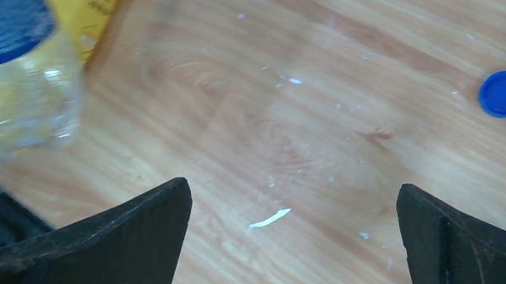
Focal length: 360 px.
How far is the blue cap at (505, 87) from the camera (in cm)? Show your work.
Actual size: about 3.1 cm
Endpoints: (505, 71), (505, 117)
Apparent size = 117 - 71 = 46 px
Depth = focal length * actual size / apparent size = 360 * 3.1 / 46 = 24.3 cm
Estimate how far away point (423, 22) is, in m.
0.26
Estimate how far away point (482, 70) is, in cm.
24.7
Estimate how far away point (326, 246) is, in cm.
26.3
